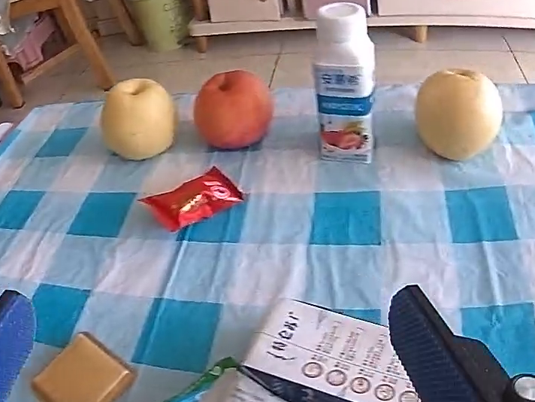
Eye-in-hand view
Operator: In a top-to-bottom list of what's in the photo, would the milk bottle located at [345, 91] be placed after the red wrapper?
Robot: no
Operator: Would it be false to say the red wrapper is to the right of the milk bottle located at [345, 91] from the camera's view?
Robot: yes
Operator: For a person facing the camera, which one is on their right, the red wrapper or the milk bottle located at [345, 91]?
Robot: the red wrapper
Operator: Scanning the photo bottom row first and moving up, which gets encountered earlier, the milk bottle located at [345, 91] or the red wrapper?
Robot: the red wrapper
